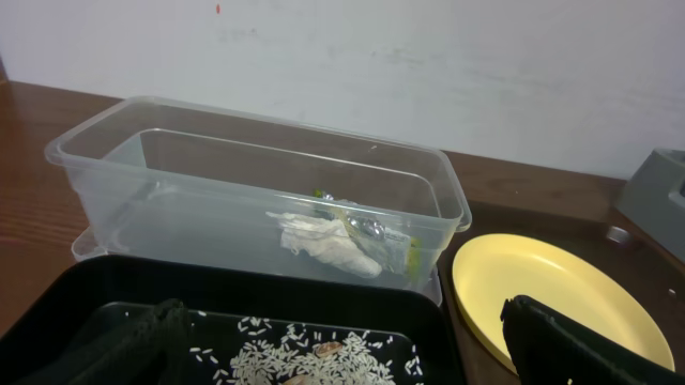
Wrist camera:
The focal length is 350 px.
<question>What's the left-right separation from the fingertips to the yellow plate near (507,265)?</question>
<answer>Right 17.3 cm</answer>
<question>fingertips to the yellow plate near (507,265), forward component along the gripper's pointing direction only?</question>
<answer>22.6 cm</answer>
